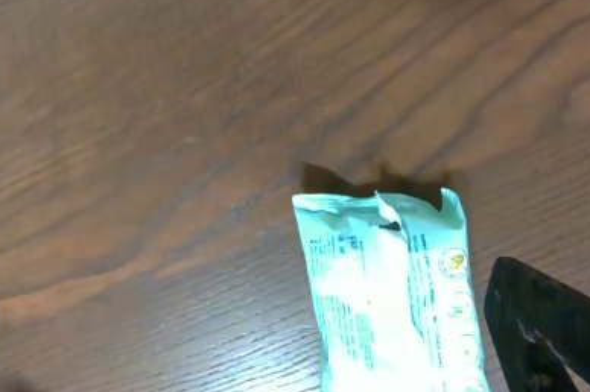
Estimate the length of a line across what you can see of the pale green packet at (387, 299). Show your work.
True size ≈ 6.8 cm
Edges: (315, 310), (470, 288)
Apparent size = sqrt((470 - 315)^2 + (310 - 288)^2) = 157 px
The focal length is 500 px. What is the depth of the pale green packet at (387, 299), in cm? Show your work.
Depth = focal length * true size / apparent size = 500 * 6.8 / 157 = 21.7 cm
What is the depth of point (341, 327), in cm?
22.6
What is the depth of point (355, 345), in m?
0.223
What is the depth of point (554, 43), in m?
0.226
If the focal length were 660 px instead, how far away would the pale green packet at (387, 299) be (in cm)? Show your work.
Depth = focal length * true size / apparent size = 660 * 6.8 / 157 = 28.6 cm
